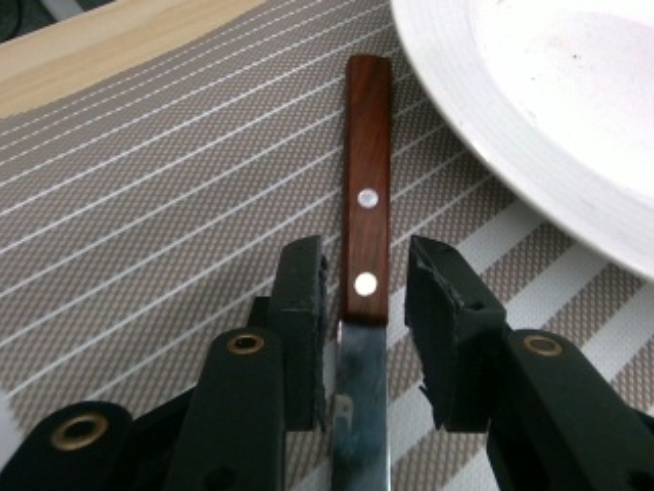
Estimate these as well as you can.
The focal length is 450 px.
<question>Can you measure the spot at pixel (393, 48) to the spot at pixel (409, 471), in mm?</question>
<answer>148 mm</answer>
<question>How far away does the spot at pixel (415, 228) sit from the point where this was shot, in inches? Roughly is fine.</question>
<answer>6 in</answer>
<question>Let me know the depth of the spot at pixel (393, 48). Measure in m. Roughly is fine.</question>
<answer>0.17 m</answer>
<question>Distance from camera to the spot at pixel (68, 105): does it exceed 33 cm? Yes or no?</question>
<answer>No</answer>
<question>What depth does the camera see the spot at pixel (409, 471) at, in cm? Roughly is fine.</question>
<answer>11 cm</answer>
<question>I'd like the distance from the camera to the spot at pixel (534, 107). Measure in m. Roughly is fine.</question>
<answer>0.16 m</answer>
